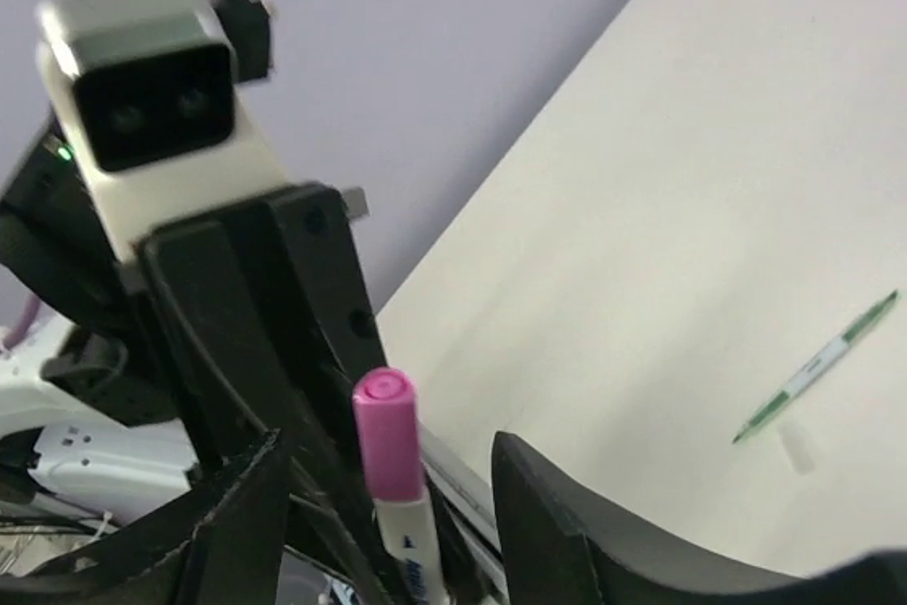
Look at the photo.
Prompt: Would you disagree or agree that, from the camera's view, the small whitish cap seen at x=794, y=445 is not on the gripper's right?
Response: Disagree.

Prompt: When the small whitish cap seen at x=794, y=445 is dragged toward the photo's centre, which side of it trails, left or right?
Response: Right.

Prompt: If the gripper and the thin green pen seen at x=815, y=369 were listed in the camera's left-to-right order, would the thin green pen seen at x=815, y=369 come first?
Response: No.

